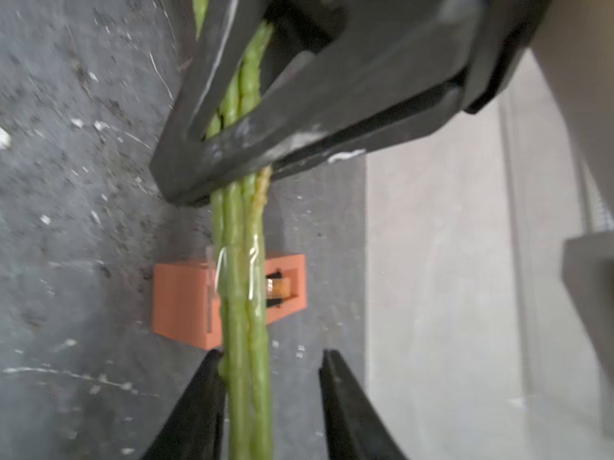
Hand frame: the stems at (239, 300)'s up/down offset from the tool axis (centimetres)? Number only. Use signs: + is up.
2.7

Tell me whether the stems at (239, 300) is left or right of the end effector.
left

